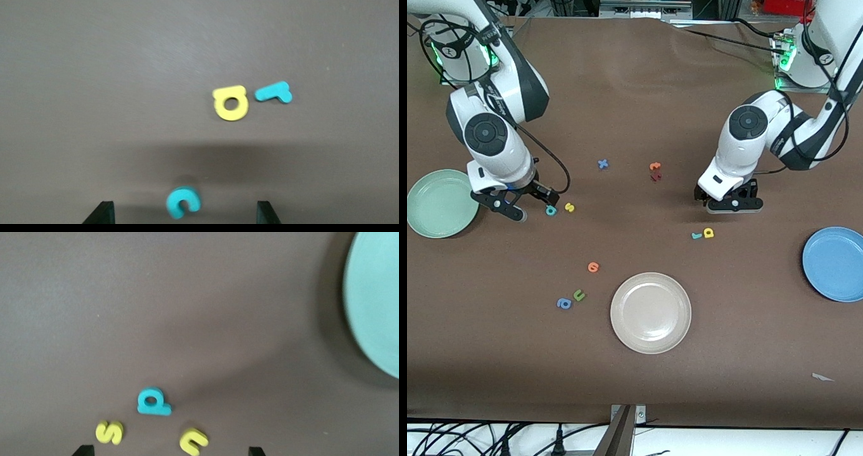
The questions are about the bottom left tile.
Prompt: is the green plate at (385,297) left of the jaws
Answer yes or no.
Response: no

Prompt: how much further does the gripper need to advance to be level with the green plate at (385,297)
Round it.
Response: 3 in

